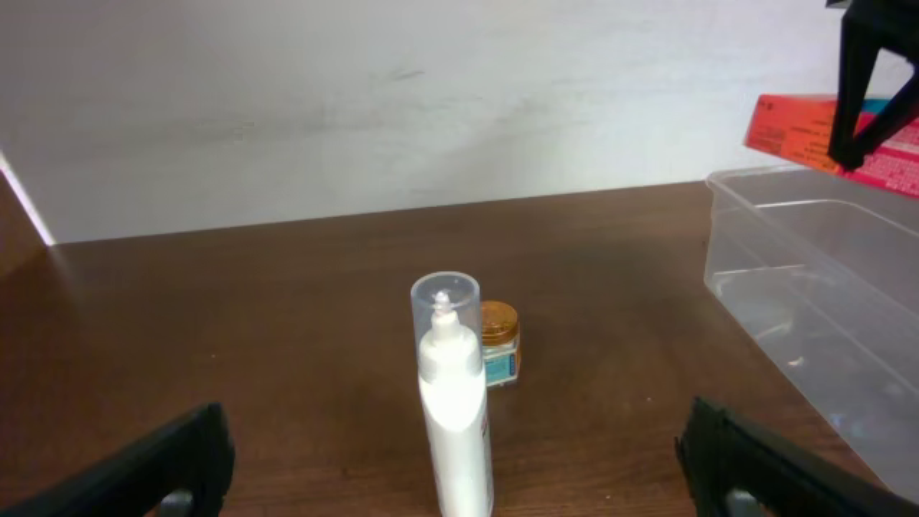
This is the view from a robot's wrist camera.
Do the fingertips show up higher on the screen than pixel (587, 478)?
Yes.
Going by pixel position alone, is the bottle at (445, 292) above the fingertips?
Yes.
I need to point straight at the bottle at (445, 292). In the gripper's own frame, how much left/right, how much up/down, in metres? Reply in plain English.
The in-plane displacement from the gripper axis to the bottle at (445, 292) amounts to 0.005m left and 0.024m down.
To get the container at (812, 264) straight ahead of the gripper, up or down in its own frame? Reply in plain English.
For pointing at the container at (812, 264), the required vertical shift in the gripper frame is down.
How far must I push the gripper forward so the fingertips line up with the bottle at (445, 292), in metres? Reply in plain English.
Ignoring sideways offset, the bottle at (445, 292) is ahead of the fingertips along the gripper's axis by 0.096m.
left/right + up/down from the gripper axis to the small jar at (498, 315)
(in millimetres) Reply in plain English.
Aligning the claw with the small jar at (498, 315) in gripper coordinates takes 26mm right and 101mm down.
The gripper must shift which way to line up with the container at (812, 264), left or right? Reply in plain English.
The lateral correction needed for the container at (812, 264) is to the right.
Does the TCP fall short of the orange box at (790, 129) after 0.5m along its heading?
No.
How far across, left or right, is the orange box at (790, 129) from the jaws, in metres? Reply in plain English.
Taken left-right from the claw, the orange box at (790, 129) is located 0.214m right.
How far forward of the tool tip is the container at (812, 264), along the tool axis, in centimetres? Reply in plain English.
Along where the gripper points, the separation between its tips and the container at (812, 264) is 17.7cm.
